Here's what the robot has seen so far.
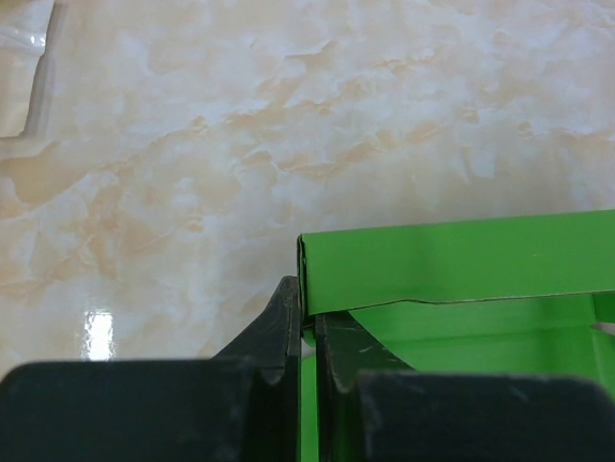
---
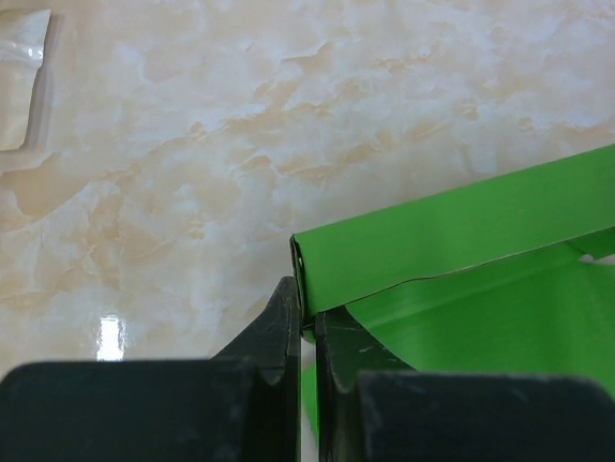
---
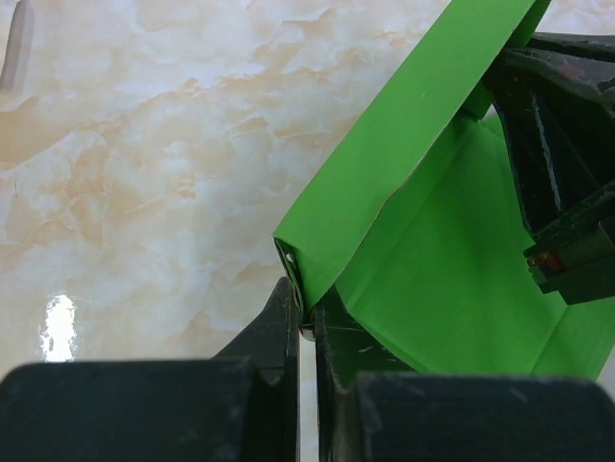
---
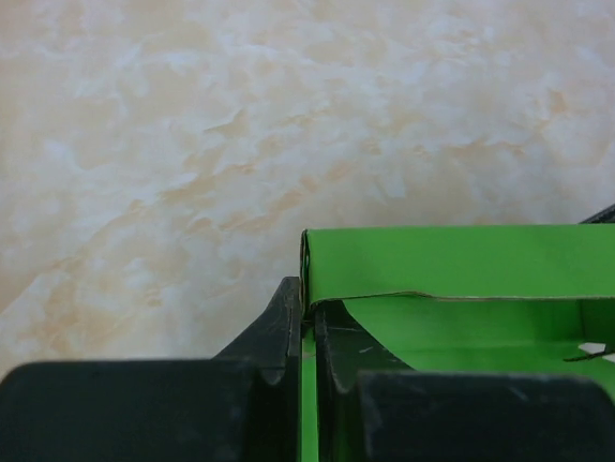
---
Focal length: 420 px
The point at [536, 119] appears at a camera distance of 27.1 cm.
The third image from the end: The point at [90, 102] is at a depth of 21.0 cm.
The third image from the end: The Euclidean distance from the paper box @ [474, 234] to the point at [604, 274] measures 12.5 cm.
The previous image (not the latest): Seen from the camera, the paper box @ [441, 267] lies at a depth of 19.2 cm.
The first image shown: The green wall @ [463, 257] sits 10.7 cm from the camera.
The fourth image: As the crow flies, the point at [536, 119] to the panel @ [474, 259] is 21.0 cm.
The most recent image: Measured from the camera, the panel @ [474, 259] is 10.8 cm away.
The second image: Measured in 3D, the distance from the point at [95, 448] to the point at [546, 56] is 26.0 cm.
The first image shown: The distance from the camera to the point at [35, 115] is 20.5 cm.
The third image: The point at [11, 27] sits 19.2 cm from the camera.
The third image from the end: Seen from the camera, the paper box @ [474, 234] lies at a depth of 11.3 cm.
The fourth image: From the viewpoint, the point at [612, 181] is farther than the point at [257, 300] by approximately 4.9 cm.
